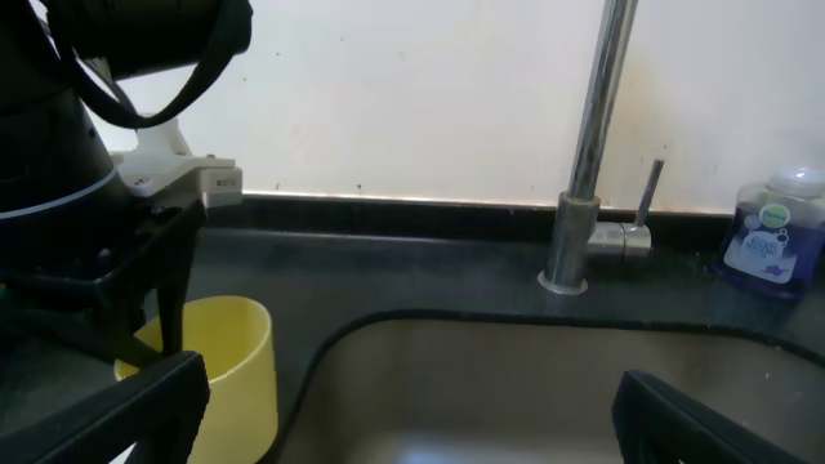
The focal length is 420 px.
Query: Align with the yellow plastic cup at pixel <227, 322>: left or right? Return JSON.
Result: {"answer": "left"}
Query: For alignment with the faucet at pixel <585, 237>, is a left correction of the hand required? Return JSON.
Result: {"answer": false}
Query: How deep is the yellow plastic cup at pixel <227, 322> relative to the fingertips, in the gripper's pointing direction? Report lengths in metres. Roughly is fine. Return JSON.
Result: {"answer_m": 0.14}
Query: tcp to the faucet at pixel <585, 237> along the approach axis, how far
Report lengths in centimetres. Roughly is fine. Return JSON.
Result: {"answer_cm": 28}
